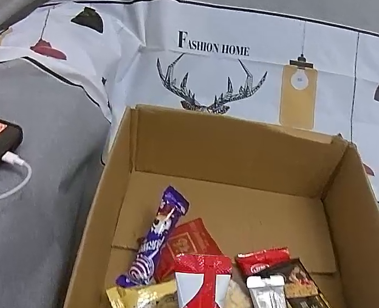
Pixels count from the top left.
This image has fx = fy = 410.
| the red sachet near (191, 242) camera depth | 0.442 metres |
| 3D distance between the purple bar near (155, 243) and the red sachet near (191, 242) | 0.051 metres |
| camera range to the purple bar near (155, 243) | 0.406 metres |
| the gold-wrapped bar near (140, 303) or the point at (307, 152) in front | the gold-wrapped bar near (140, 303) |
